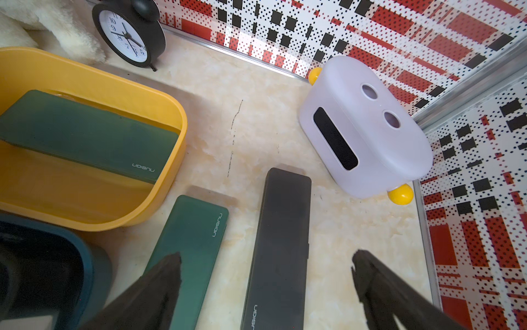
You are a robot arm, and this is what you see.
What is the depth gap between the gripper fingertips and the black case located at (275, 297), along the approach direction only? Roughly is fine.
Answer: 7 centimeters.
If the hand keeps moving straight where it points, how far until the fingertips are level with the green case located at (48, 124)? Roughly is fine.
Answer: 16 centimeters.
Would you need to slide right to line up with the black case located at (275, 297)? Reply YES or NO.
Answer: YES.
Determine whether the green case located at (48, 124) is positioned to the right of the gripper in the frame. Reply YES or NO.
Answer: NO.
